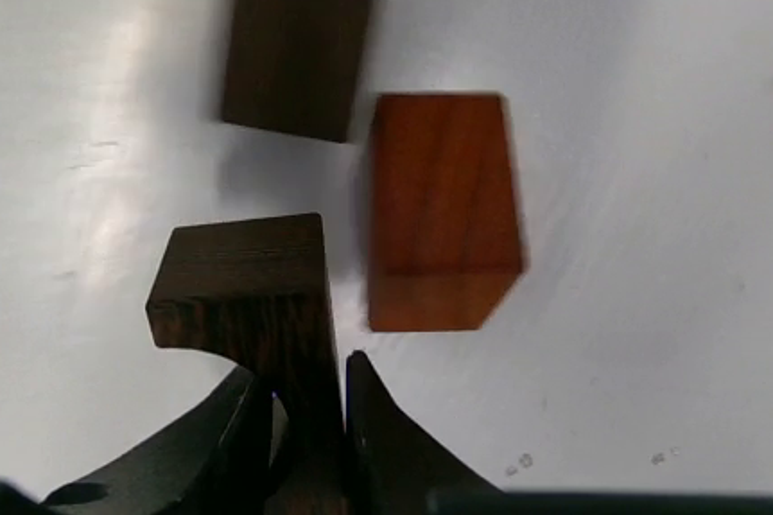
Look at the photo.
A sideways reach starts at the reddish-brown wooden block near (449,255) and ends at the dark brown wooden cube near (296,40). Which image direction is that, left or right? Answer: left
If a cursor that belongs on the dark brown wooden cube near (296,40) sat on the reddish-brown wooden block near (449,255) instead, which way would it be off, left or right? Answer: right
